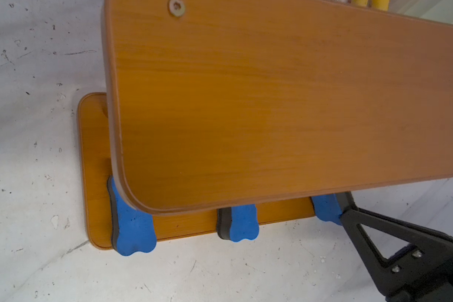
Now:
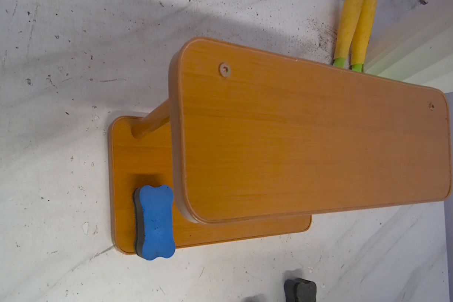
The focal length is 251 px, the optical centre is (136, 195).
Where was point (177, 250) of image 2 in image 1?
[160, 243]
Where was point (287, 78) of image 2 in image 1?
[269, 18]
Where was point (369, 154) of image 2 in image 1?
[387, 116]
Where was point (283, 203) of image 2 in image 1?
[265, 183]
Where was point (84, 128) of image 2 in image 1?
[48, 109]
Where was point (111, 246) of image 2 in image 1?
[86, 241]
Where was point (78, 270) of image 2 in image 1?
[48, 268]
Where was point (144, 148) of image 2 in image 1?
hidden
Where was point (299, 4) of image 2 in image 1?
out of view
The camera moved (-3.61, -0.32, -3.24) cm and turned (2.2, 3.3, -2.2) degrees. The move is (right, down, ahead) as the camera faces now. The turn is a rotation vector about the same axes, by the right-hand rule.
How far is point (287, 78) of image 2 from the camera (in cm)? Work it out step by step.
In image 1: (269, 18)
Lens distortion: small, but non-square pixels can throw off triangulation
Depth ≈ 15.8 cm
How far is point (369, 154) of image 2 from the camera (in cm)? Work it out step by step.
In image 1: (387, 116)
Lens distortion: small, but non-square pixels can throw off triangulation
Depth ≈ 18.6 cm
